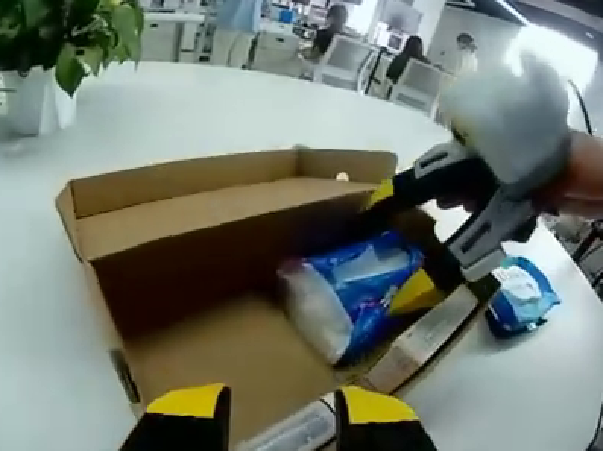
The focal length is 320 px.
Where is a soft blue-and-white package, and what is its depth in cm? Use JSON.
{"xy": [340, 292], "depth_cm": 24.4}
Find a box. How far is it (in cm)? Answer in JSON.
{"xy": [183, 243], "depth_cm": 20.0}
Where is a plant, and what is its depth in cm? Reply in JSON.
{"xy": [67, 20], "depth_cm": 29.1}
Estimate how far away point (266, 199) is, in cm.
27.8
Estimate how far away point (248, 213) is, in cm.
23.2
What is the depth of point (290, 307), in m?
0.271
